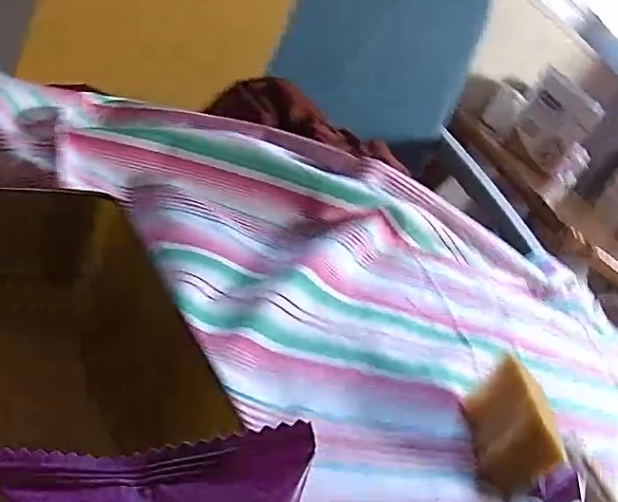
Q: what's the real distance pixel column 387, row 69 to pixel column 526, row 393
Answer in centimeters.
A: 79.6 centimeters
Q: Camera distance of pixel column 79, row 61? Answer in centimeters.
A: 84.5 centimeters
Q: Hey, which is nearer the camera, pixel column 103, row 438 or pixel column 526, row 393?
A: Pixel column 103, row 438
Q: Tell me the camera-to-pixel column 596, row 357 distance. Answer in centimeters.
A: 67.1 centimeters
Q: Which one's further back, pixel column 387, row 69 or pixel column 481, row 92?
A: Pixel column 481, row 92
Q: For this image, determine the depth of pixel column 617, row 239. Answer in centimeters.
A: 155.5 centimeters
